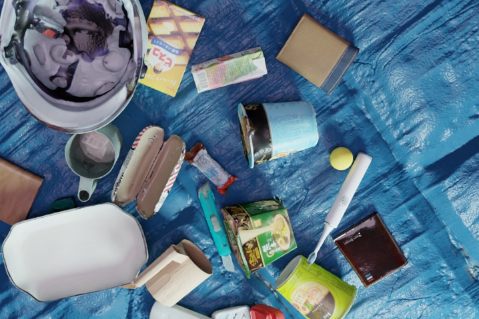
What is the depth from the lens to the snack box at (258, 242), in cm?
110.0
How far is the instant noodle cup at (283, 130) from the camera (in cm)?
103.9
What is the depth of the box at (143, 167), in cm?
107.3
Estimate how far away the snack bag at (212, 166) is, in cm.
109.7
